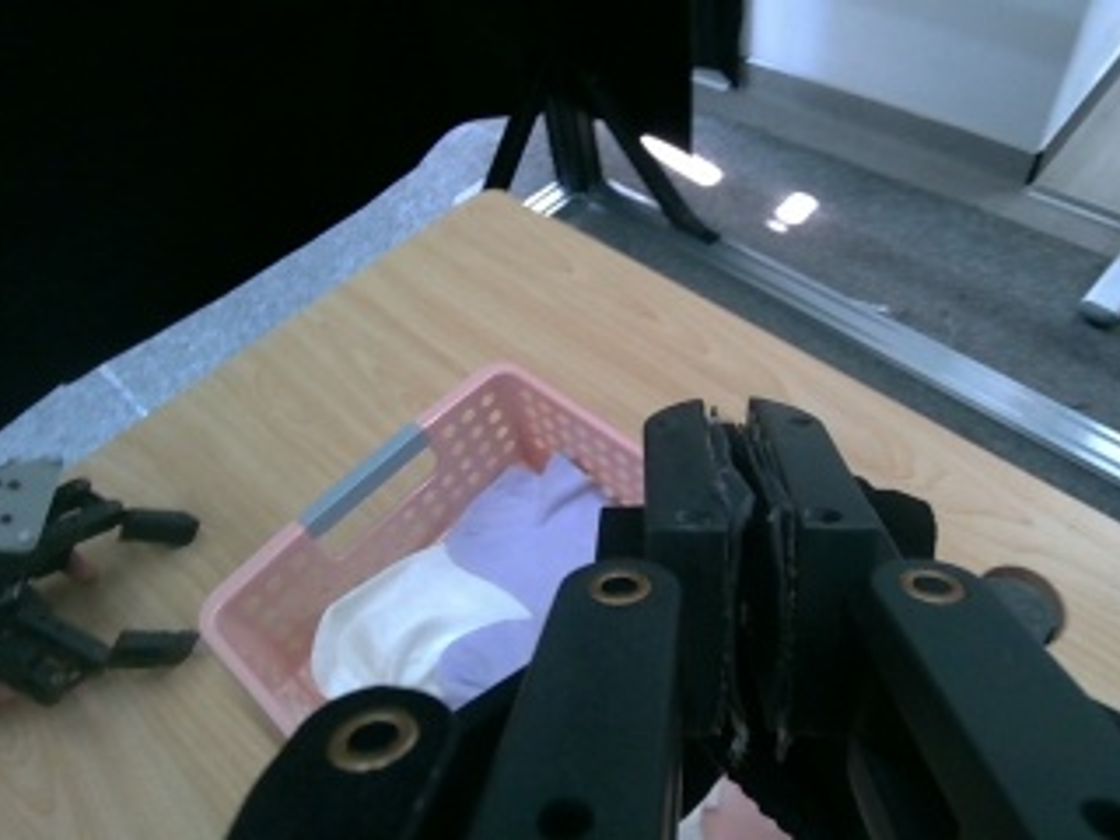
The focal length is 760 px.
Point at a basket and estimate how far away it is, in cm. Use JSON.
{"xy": [505, 421], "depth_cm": 47.6}
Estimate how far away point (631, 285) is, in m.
0.606
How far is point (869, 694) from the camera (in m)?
0.075
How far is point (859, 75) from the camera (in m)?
1.667
